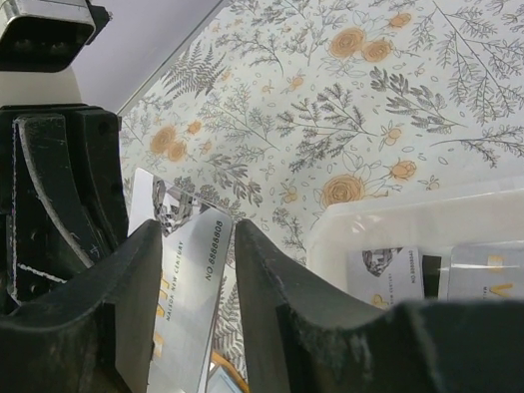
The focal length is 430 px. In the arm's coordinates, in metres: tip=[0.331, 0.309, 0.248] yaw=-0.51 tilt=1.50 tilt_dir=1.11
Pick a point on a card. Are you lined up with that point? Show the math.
Card: pixel (384, 269)
Going straight down, the gripper lands at: (213, 237)
Gap right in the picture ≈ 0.006 m
Gap up in the picture ≈ 0.059 m, after correcting for the viewing angle (in raw pixels, the point is below the landing spot)
Picture right, in the arm's axes = (cos(yaw), sin(yaw)) = (cos(-0.51), sin(-0.51)) = (0.873, -0.488)
Picture up, in the arm's axes = (-sin(yaw), cos(yaw)) = (0.488, 0.873)
Move = gap right · picture right + gap up · picture up = 0.006 · (0.873, -0.488) + 0.059 · (0.488, 0.873) = (0.034, 0.049) m
Target = tip + move = (0.331, 0.309) + (0.034, 0.049) = (0.365, 0.358) m
Distance to move = √(0.034² + 0.049²) = 0.060 m
Lined up (within 0.02 m)? 0.060 ≥ 0.02, so no
